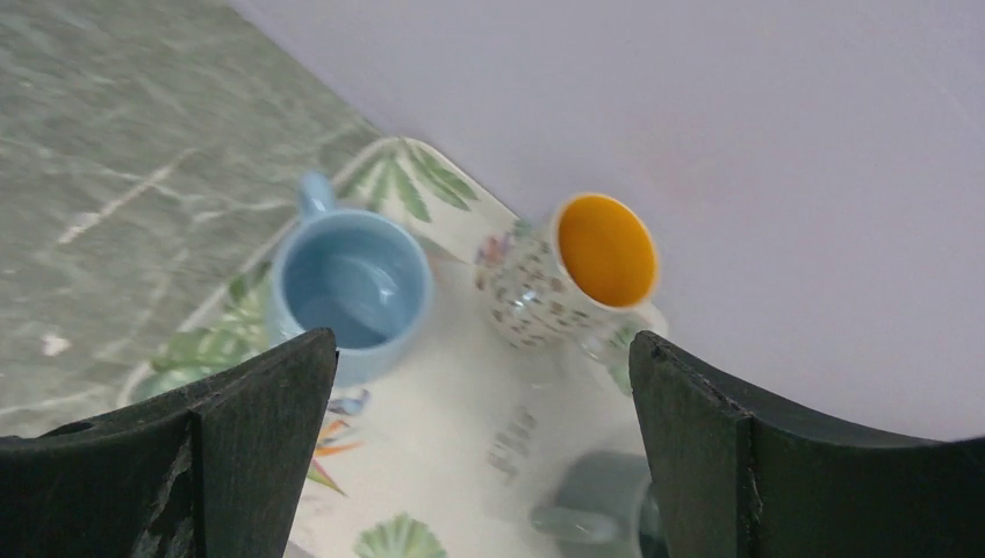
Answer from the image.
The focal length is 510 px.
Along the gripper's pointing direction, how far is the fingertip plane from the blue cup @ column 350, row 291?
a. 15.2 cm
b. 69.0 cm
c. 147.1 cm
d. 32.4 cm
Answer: a
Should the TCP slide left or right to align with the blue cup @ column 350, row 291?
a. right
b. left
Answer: b
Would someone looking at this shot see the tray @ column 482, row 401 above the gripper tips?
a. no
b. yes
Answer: a
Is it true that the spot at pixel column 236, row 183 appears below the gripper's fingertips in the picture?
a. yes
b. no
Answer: b
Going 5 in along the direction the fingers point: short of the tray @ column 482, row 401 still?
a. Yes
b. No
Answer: b
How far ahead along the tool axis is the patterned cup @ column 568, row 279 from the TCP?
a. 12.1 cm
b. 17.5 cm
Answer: a
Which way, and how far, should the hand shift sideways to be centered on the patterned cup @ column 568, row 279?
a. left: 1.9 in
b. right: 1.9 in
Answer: b
